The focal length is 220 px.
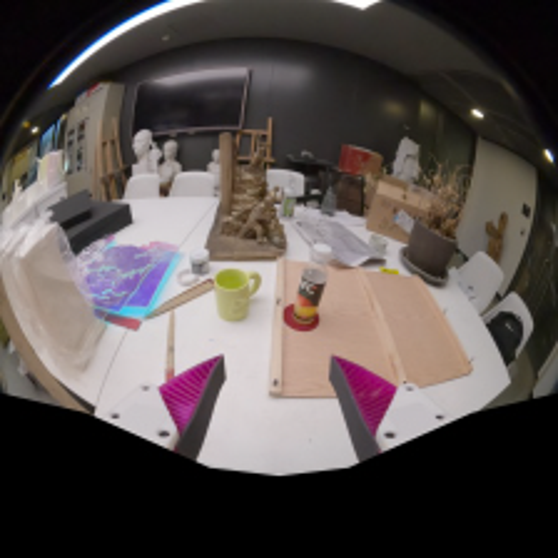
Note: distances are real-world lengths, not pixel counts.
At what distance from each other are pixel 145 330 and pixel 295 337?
34.3 centimetres

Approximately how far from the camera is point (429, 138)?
2.010m

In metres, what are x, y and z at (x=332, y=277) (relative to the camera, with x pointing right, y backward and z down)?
(0.166, -0.678, 0.000)

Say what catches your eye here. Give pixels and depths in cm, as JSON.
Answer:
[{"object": "colourful sheet", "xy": [123, 277], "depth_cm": 49.3}, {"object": "wooden model", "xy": [247, 200], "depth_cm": 73.8}, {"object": "white table", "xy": [250, 429], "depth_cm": 29.3}, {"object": "red cap", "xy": [300, 325], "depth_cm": 49.7}, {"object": "green mug", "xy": [235, 292], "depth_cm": 43.3}, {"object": "wooden board", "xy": [374, 330], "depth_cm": 51.1}]

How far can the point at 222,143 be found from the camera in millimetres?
577

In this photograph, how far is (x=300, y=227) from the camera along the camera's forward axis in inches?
36.58

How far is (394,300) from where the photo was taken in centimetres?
62.3

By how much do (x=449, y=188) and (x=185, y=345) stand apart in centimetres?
110.4

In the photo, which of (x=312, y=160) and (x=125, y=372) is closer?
(x=125, y=372)

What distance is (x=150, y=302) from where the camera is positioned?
0.445 m

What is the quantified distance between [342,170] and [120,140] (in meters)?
2.964

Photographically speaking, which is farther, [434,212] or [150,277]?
[434,212]

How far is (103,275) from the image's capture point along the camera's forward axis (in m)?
0.484

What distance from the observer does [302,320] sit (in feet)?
1.648

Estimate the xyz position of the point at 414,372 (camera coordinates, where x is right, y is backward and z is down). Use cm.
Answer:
(31.7, -40.4, 22.3)

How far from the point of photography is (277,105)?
1.899 metres

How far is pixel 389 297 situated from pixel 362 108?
2.561 meters

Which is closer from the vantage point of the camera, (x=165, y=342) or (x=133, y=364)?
(x=133, y=364)
